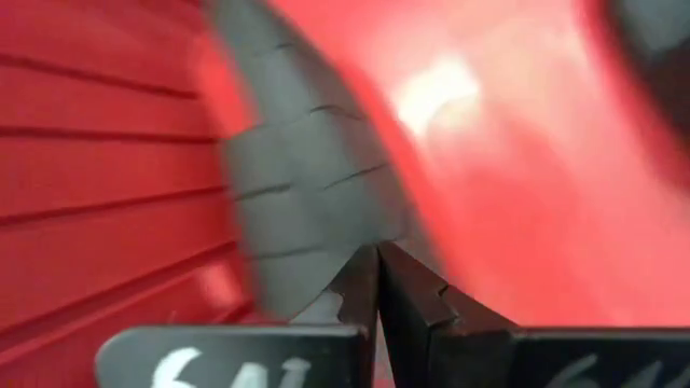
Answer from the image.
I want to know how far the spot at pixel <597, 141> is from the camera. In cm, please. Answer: 15.2
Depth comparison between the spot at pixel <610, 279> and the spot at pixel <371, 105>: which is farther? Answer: spot at pixel <371, 105>
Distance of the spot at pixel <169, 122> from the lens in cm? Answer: 18.5
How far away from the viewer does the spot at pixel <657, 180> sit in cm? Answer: 14.4
